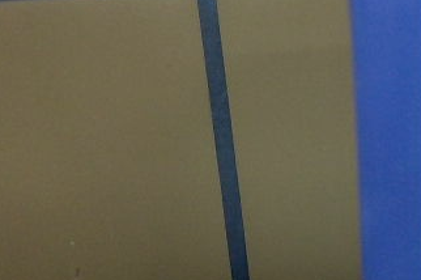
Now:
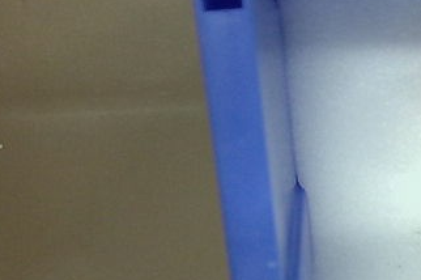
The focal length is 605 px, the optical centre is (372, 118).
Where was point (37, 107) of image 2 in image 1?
out of view
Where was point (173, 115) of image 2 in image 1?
out of view
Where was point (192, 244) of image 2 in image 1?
out of view
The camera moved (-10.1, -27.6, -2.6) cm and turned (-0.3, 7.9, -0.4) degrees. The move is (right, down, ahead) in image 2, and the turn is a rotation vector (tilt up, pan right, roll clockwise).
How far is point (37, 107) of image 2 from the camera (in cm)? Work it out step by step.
In image 1: out of view, so can't triangulate
Depth ≈ 23.9 cm
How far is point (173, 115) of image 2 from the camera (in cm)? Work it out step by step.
In image 1: out of view, so can't triangulate
Depth ≈ 24.3 cm
